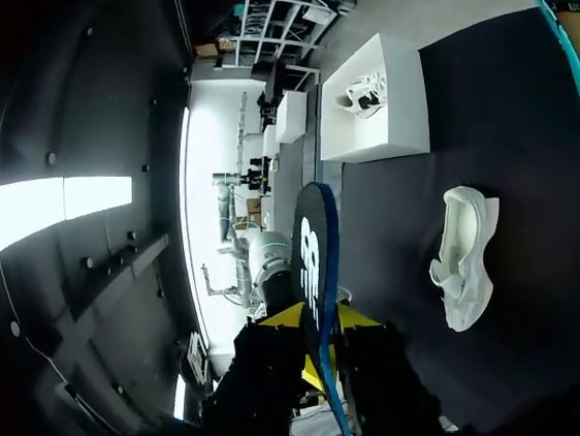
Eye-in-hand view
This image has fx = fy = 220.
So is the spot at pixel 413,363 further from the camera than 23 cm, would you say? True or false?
True.

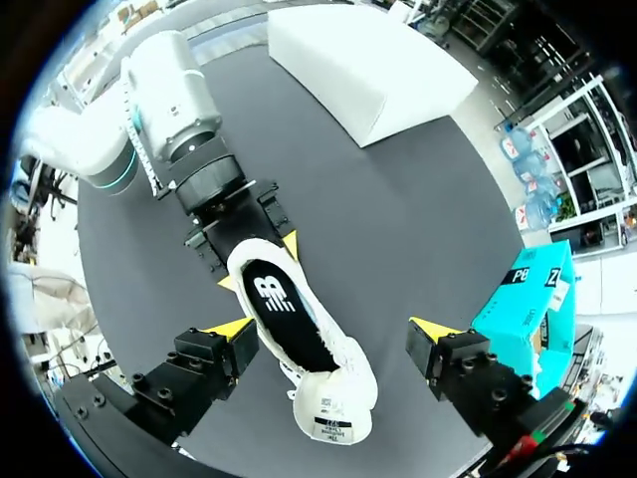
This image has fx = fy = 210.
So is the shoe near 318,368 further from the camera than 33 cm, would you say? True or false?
False.

